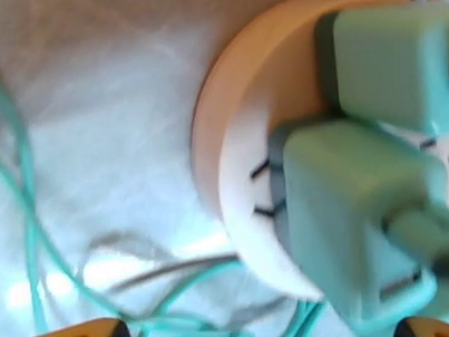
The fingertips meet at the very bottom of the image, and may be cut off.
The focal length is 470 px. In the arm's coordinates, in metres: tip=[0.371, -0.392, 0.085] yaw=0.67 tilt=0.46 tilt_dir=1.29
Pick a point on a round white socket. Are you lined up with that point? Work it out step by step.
Round white socket: pixel (250, 112)
Going straight down, the gripper lands at: (180, 205)
Offset right in the picture ~ 0.012 m
Offset up in the picture ~ 0.038 m
Picture right, in the arm's axes = (cos(yaw), sin(yaw)) = (cos(0.67), sin(0.67)) = (0.784, 0.621)
Picture up, in the arm's axes = (-sin(yaw), cos(yaw)) = (-0.621, 0.784)
Move = offset right * picture right + offset up * picture up = 0.012 * (0.784, 0.621) + 0.038 * (-0.621, 0.784) = (-0.014, 0.037) m
New position = tip + move = (0.371, -0.392) + (-0.014, 0.037) = (0.357, -0.355) m
Distance to move = sqrt((-0.014)**2 + 0.037**2) = 0.040 m
Lined up (within 0.02 m)? 0.040 >= 0.02, so no
